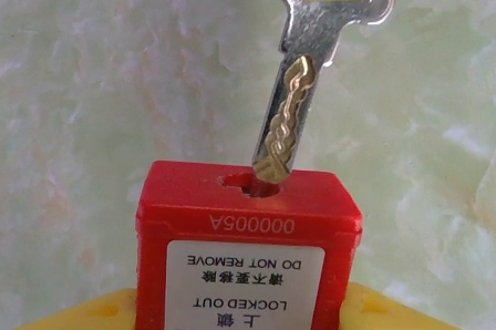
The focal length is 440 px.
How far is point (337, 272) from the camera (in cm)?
7.5
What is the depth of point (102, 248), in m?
0.29
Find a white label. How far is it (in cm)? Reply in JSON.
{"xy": [241, 300], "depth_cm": 7.6}
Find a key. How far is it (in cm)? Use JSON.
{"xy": [314, 23], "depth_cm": 7.4}
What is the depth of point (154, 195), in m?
0.07
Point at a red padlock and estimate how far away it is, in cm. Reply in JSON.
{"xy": [244, 272], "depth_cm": 7.4}
